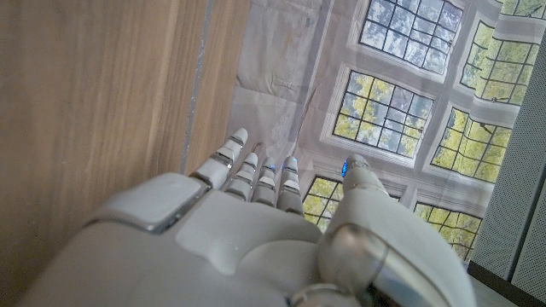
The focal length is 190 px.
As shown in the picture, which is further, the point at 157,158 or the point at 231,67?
the point at 231,67

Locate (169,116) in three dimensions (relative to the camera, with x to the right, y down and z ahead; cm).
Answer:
(-11.2, -4.2, 19.9)

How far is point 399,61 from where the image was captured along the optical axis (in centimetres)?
50.8

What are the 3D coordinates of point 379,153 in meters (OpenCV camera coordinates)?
(0.292, -0.016, 0.538)

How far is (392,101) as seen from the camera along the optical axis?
1.709 ft

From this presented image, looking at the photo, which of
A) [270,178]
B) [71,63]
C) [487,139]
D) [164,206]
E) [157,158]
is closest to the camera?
[164,206]

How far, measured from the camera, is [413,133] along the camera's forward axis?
546mm

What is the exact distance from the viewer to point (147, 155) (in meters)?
0.174

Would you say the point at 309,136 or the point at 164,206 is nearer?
the point at 164,206

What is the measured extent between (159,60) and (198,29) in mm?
89

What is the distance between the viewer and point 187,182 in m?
0.077

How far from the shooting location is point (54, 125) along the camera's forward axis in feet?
0.302

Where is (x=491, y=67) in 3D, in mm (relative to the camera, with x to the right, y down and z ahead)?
(659, -261, 580)

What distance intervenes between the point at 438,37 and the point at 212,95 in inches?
24.29

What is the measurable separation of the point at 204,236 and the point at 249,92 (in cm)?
48.4

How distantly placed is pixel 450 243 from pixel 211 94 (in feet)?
2.818

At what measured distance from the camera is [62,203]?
0.105 m

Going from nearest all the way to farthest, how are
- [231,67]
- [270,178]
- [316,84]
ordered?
[270,178] → [231,67] → [316,84]

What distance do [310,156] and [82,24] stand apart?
472mm

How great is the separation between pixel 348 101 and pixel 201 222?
52.2 cm

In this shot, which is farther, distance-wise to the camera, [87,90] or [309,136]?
[309,136]

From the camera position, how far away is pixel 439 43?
0.516 m

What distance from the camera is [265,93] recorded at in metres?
0.502
